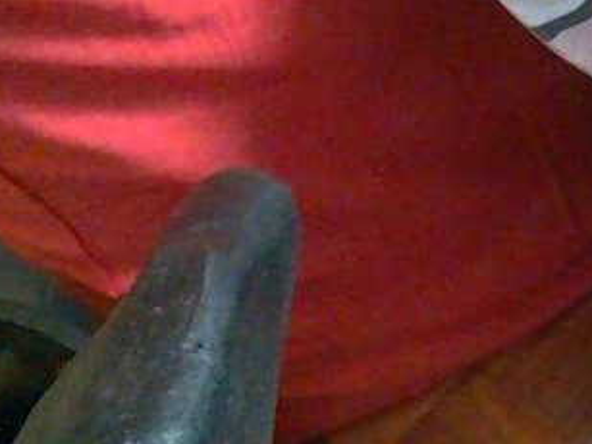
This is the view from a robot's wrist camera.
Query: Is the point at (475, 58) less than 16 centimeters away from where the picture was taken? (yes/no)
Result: no
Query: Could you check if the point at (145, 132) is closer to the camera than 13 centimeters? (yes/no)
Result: no
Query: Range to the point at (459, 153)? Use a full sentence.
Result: Along the camera's viewing axis, the point at (459, 153) is 39.9 centimeters out.
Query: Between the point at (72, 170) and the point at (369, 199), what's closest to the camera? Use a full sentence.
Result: Between the point at (72, 170) and the point at (369, 199), the one more in the foreground is the point at (72, 170).
